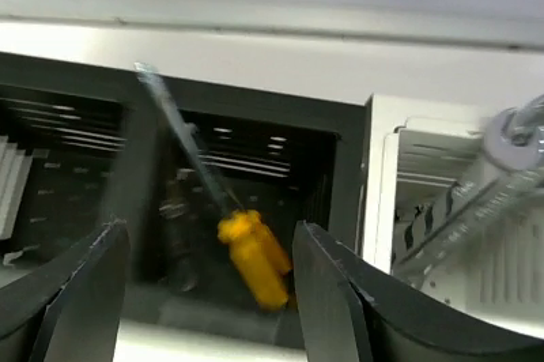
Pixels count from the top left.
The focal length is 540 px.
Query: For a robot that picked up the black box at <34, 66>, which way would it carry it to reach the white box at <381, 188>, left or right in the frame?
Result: right
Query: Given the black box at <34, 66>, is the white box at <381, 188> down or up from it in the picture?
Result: down
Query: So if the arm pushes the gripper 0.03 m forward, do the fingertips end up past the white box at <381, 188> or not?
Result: no
